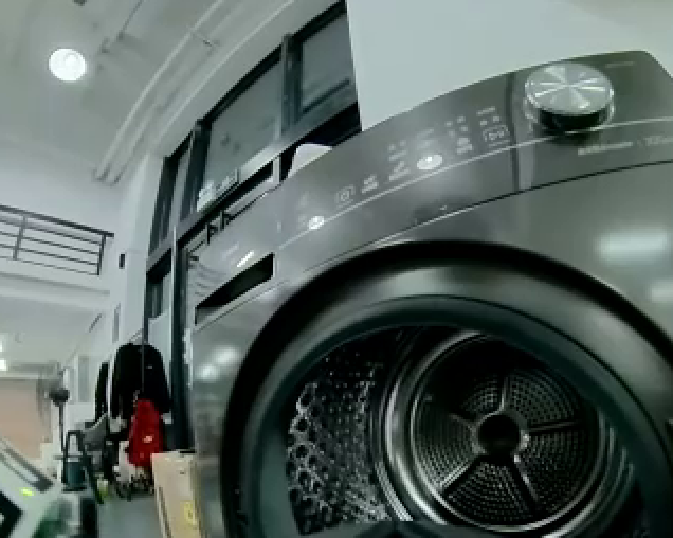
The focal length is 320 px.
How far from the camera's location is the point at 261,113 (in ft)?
11.674

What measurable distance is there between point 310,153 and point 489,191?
27.8 centimetres

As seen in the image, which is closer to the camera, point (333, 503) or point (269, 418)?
point (269, 418)

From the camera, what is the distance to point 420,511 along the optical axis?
54.5cm

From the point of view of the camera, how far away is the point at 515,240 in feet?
0.631

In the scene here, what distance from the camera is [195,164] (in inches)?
166.84

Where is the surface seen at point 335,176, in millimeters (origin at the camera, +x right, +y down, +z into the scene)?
(-2, -88, 316)

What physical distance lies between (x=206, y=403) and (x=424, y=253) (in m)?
0.317

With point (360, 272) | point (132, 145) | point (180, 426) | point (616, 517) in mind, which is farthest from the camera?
point (132, 145)

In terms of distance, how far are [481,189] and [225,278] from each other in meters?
0.307

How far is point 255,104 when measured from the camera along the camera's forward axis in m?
3.757

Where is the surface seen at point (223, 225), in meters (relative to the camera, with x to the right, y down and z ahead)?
(-1.044, -0.423, 3.041)

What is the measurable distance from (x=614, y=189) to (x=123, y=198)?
643.4cm

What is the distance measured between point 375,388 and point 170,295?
132.35 inches

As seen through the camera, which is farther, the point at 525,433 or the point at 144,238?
the point at 144,238

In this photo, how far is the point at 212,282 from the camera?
1.395ft

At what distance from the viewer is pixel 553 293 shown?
178 mm

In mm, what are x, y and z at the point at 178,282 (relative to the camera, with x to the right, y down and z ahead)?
(-1717, 89, 3451)

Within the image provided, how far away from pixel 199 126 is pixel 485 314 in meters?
5.226

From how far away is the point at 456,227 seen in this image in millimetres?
220

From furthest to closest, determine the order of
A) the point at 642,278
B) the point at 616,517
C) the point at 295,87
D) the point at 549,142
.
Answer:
the point at 295,87 → the point at 616,517 → the point at 549,142 → the point at 642,278

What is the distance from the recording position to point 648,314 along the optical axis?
13.1cm

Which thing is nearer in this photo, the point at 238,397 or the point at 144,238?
the point at 238,397
